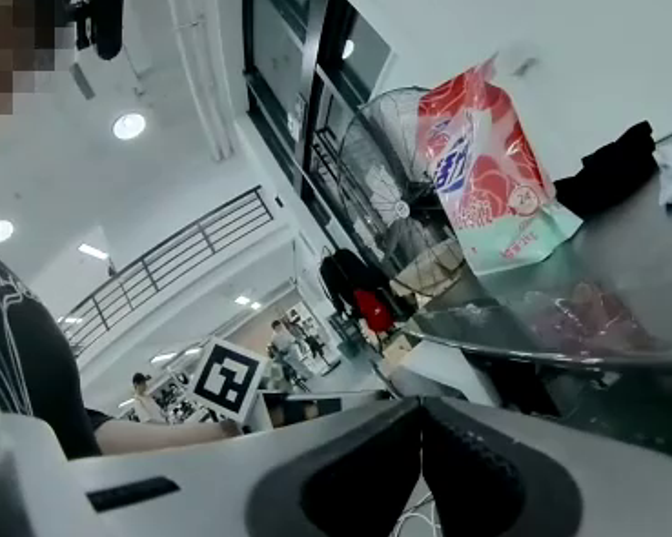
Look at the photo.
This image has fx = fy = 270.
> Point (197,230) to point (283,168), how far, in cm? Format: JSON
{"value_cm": 215.4}
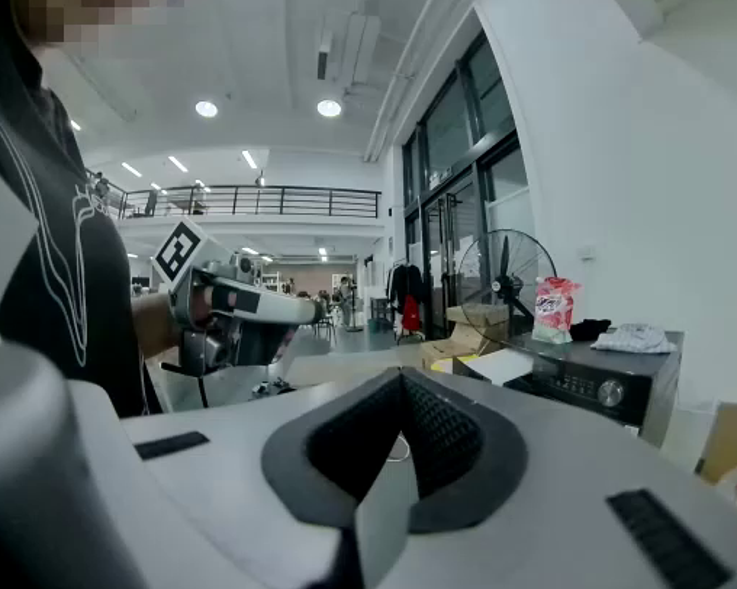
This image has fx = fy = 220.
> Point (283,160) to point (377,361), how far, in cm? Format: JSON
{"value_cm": 567.0}
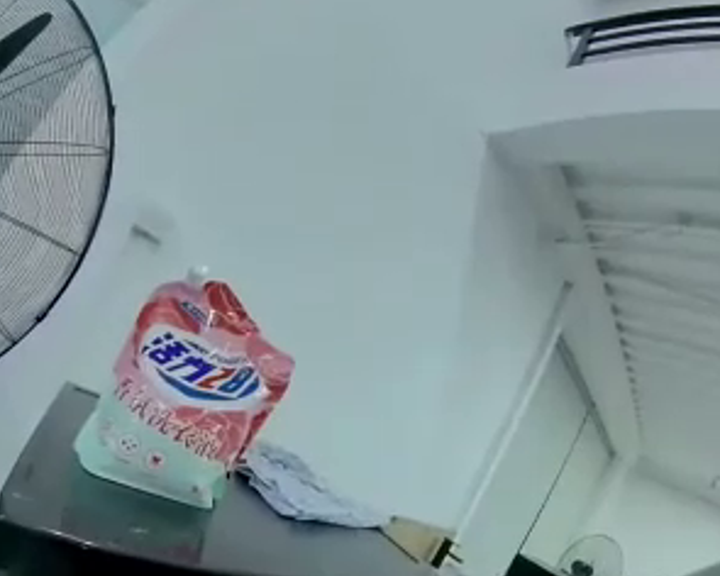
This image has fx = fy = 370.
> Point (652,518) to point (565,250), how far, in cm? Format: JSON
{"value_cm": 409.9}
